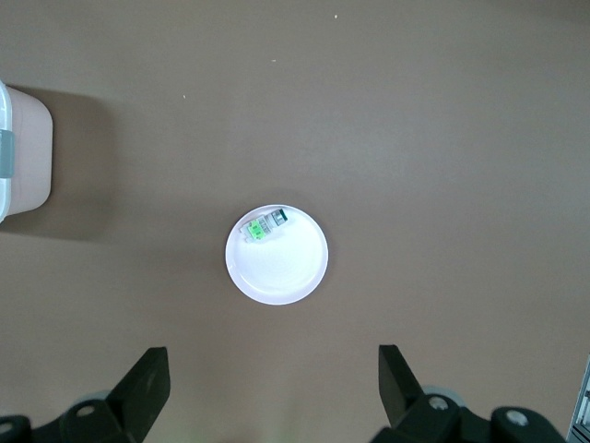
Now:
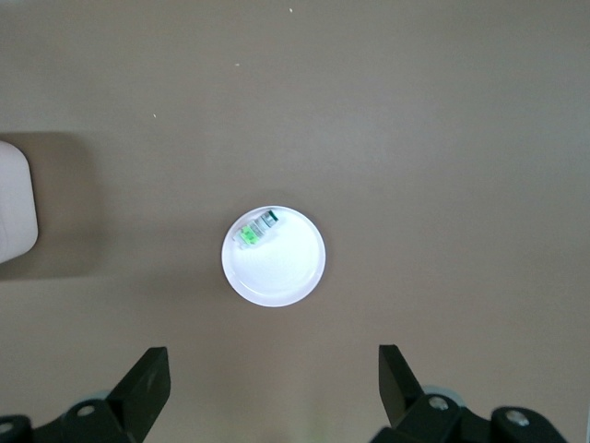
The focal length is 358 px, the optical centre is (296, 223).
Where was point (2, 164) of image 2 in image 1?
[28, 119]
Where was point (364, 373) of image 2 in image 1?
[345, 384]
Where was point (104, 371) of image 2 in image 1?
[91, 338]
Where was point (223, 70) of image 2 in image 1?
[259, 63]
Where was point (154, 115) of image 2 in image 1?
[184, 96]
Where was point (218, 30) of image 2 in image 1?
[261, 23]
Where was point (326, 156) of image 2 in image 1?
[346, 165]
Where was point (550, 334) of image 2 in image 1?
[535, 377]
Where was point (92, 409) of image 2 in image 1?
on the gripper
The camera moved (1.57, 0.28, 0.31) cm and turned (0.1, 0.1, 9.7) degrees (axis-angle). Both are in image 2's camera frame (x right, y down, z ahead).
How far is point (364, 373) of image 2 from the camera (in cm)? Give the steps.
In image 1: (345, 384)
Lens distortion: small
With the camera's turn undone = (345, 384) rotated by (-0.1, -0.1, -9.7) degrees = (371, 374)
Shift in x = 371 - 364 = 7 px, too small to triangulate
Estimated depth ≈ 69.6 cm
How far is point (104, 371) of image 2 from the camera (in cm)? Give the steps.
In image 1: (91, 338)
Lens distortion: small
With the camera's turn undone = (91, 338) rotated by (-0.1, -0.1, -9.7) degrees = (112, 372)
Shift in x = 112 - 104 = 8 px, too small to triangulate
Estimated depth ≈ 67.1 cm
